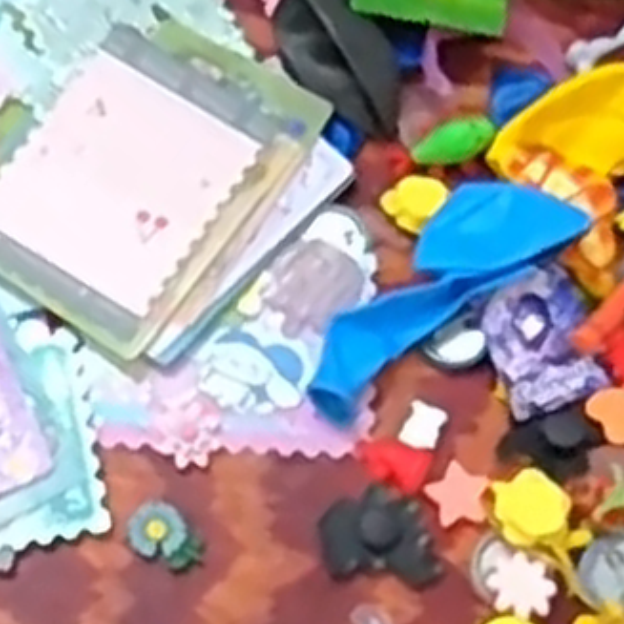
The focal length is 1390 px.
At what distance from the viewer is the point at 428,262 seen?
16.11 inches

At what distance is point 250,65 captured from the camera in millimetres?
443

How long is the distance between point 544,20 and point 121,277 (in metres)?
0.169

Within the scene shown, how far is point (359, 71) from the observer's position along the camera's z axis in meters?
0.434

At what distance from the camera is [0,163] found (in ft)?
1.381

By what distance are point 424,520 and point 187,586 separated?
0.069 meters

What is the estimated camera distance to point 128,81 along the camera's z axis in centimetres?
43.2

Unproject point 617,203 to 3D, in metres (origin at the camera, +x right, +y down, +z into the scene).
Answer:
(0.095, -0.034, 0.433)

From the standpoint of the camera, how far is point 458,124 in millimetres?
437

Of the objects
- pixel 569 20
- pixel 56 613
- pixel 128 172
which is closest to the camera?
pixel 56 613

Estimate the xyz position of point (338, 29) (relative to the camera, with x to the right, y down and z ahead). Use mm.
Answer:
(8, -88, 433)

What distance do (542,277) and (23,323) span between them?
0.506ft

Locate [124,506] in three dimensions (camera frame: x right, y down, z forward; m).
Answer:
(-0.053, 0.055, 0.392)

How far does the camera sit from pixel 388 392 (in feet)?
1.356

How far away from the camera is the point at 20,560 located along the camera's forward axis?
386 mm

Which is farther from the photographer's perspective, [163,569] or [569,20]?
[569,20]

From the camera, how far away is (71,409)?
0.401 m

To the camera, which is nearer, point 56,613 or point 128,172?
point 56,613

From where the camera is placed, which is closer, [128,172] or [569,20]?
[128,172]

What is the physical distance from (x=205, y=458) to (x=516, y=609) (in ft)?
0.319

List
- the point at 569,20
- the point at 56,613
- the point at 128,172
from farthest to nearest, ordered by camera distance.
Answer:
1. the point at 569,20
2. the point at 128,172
3. the point at 56,613

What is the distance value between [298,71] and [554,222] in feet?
0.327

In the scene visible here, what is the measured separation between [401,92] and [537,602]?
0.167 metres
